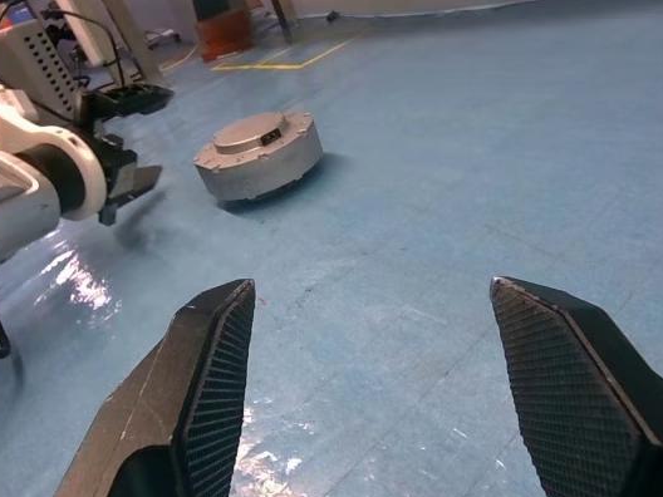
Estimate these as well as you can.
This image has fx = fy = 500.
Prompt: what's the real distance the spot at (x=613, y=138) to the spot at (x=565, y=451)
1) 142 mm 2) 254 mm 3) 79 mm
Response: 2)

Prompt: From the camera's point of view, which is nearer: the spot at (x=613, y=138) or the spot at (x=565, y=451)?
1) the spot at (x=565, y=451) 2) the spot at (x=613, y=138)
Response: 1)

Prompt: What's the range from the camera to the spot at (x=152, y=241)?
1) 374 mm 2) 217 mm 3) 125 mm 4) 73 mm
Response: 1)

Prompt: Pick the farther one: the spot at (x=463, y=247) or the spot at (x=234, y=83).
1) the spot at (x=234, y=83) 2) the spot at (x=463, y=247)
Response: 1)

Prompt: Need the camera-distance difference: the spot at (x=482, y=175) minus the spot at (x=32, y=491).
1) 149 mm 2) 76 mm 3) 292 mm
Response: 2)

